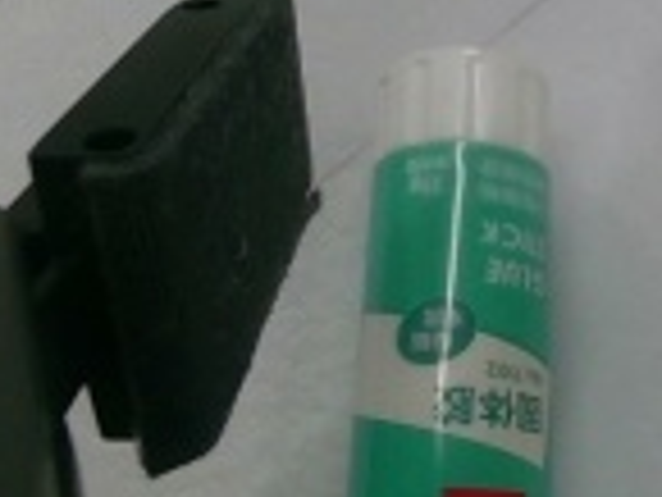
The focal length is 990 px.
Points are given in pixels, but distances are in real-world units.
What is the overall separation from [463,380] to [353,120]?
0.188 ft

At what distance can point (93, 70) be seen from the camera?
17.4 cm

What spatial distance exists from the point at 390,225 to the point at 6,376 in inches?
2.56

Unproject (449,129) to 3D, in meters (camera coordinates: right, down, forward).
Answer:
(0.016, -0.015, 0.129)

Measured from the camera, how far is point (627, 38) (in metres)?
0.154

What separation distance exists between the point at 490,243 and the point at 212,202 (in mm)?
44

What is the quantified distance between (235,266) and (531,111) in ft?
0.176

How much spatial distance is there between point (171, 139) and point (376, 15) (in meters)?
0.091

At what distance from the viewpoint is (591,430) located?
5.31 inches

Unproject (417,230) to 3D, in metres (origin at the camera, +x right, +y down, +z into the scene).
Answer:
(0.011, -0.002, 0.125)

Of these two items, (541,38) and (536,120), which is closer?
(536,120)

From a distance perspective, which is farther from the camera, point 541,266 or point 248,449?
point 248,449

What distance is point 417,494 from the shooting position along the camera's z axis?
11.4cm

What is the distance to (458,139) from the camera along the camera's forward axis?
0.419 feet

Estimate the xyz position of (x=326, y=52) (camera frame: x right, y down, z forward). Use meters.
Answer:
(0.000, -0.033, 0.166)

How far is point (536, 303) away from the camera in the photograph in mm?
123

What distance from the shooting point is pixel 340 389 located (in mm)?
146

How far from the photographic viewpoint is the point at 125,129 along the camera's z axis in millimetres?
84

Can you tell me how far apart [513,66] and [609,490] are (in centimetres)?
5.9

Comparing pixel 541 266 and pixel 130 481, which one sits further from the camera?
pixel 130 481

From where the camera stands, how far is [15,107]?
0.175m
